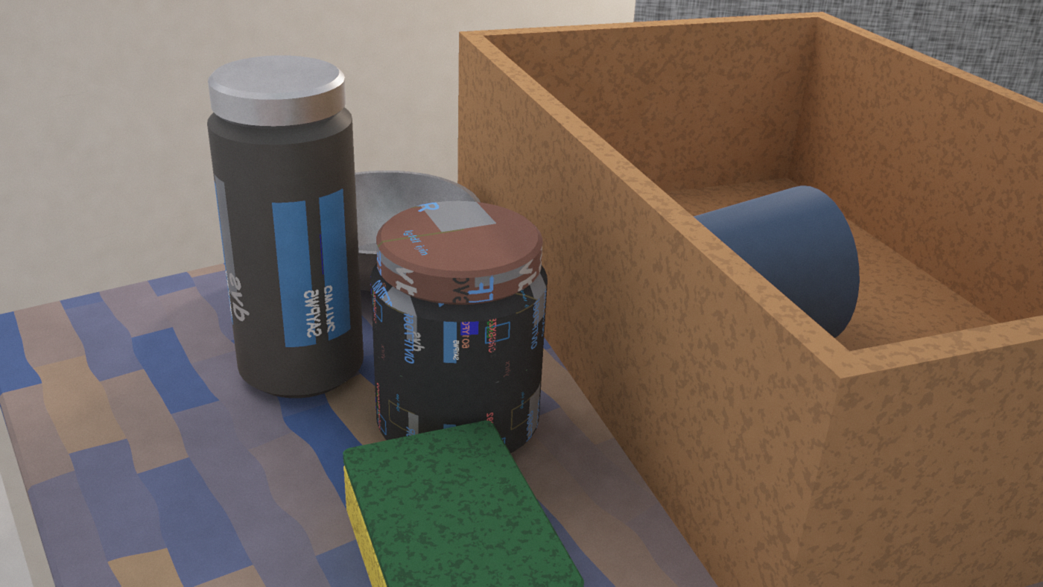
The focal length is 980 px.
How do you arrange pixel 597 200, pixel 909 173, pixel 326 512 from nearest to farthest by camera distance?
1. pixel 326 512
2. pixel 597 200
3. pixel 909 173

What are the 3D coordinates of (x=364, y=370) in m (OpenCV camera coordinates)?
(-0.078, 0.038, 0.484)

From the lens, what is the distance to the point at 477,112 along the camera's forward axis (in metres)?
0.575

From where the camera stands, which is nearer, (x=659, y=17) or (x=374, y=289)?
(x=374, y=289)

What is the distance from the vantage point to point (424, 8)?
970mm

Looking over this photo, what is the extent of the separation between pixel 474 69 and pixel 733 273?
0.933ft

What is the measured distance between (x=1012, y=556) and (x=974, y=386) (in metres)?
0.098

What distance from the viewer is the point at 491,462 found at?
378 mm

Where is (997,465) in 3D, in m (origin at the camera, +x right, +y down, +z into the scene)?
(0.160, 0.058, 0.329)

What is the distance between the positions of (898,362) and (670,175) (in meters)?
0.402

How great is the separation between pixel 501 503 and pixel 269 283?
14.7cm

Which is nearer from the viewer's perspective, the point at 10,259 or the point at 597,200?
the point at 597,200

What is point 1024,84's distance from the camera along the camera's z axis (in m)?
2.816

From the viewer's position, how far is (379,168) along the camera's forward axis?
1023 mm

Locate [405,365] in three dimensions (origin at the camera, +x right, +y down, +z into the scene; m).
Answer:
(-0.047, 0.029, 0.396)

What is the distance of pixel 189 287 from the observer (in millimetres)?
547

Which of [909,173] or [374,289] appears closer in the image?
[374,289]

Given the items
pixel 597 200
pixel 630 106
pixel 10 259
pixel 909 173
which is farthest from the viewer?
pixel 10 259

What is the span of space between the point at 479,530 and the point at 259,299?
154 mm

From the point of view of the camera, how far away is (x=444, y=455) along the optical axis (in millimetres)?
381

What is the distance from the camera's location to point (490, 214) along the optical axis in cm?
41.9

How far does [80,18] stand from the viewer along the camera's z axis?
0.803m

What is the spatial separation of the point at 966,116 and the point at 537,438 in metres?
0.311
